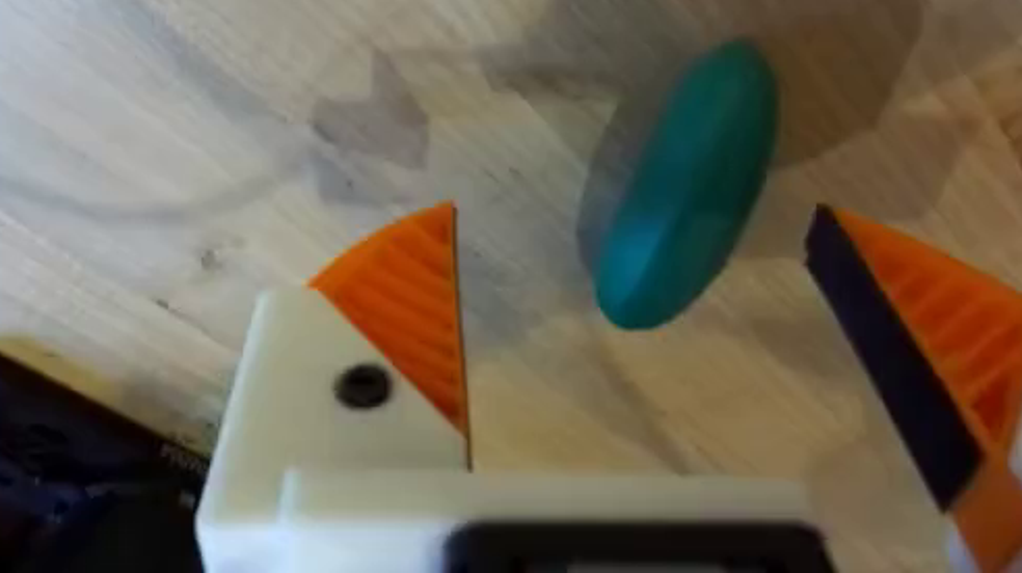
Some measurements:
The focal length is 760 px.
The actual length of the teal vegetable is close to 8.7 centimetres.
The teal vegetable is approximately 3.2 centimetres in width.
